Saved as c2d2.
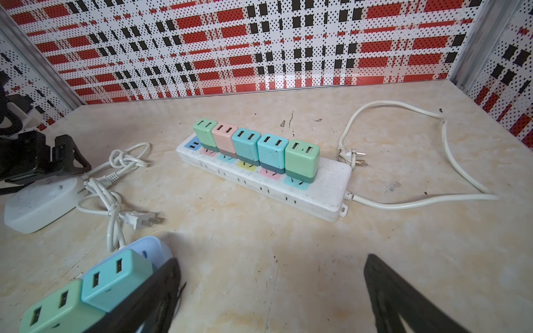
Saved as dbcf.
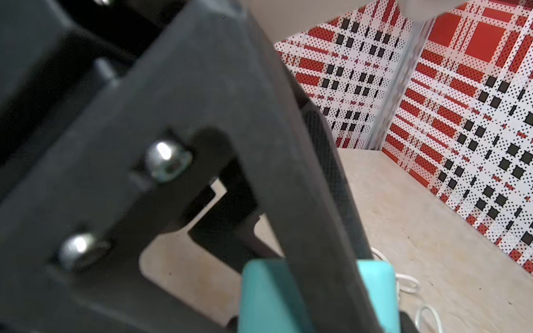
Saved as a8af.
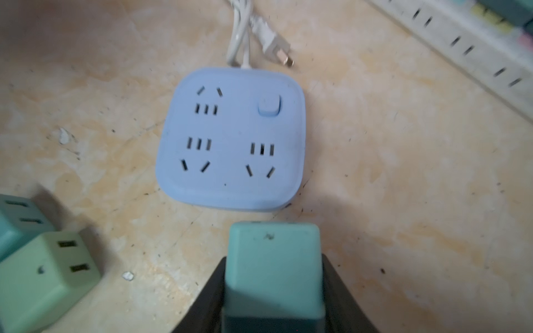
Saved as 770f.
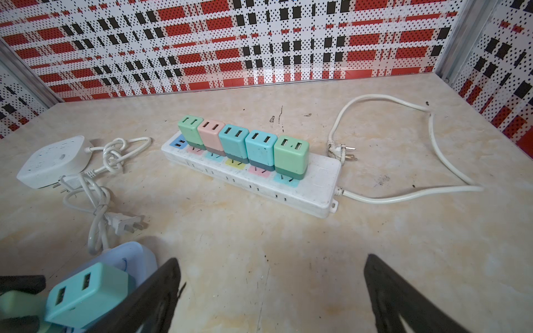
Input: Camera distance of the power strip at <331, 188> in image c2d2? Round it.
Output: It's about 10in away.
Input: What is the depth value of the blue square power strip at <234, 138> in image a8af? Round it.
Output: The depth is 5in.
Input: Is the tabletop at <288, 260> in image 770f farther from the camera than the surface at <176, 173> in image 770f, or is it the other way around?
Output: Farther: the surface at <176, 173> in image 770f
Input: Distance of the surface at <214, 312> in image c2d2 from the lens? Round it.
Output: The depth is 8in.
